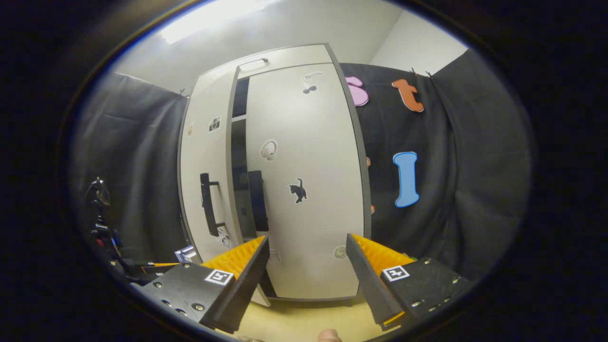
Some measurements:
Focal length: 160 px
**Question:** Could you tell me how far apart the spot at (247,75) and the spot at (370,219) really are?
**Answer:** 56.7 cm

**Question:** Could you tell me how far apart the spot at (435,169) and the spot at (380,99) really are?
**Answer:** 52.2 cm

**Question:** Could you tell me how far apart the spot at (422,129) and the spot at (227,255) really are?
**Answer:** 92.6 cm

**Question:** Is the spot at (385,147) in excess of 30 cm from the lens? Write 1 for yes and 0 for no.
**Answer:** 1

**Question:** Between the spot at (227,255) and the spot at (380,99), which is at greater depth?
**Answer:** the spot at (380,99)

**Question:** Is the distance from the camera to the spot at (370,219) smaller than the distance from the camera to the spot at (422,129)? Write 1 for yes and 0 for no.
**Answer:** 1

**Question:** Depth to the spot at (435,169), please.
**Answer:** 60.2 cm

